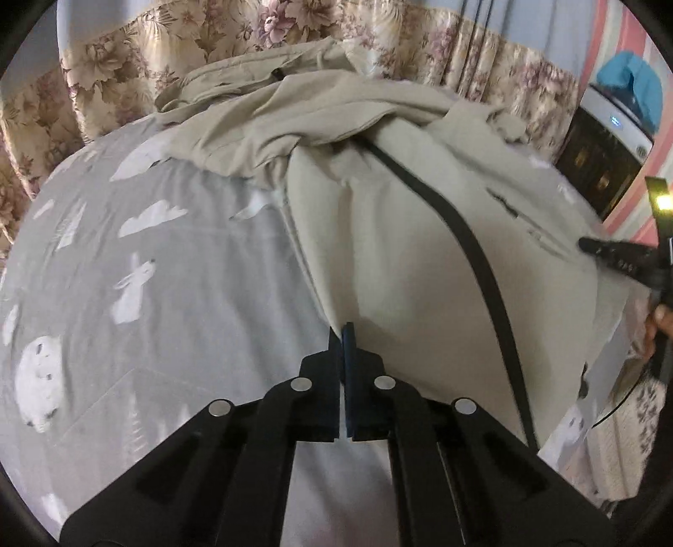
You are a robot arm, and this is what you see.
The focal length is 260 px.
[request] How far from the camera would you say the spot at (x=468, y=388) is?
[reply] approx. 12.8 centimeters
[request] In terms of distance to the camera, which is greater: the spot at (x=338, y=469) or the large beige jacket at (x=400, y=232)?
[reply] the large beige jacket at (x=400, y=232)
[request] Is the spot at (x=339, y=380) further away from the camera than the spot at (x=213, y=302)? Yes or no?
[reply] no
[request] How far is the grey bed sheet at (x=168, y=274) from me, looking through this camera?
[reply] approx. 16.9 centimeters
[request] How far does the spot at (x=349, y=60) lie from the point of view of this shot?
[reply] approx. 28.5 centimeters
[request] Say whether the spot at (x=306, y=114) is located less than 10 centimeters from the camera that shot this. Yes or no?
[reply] no
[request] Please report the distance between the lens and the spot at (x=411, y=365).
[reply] approx. 13.6 centimeters
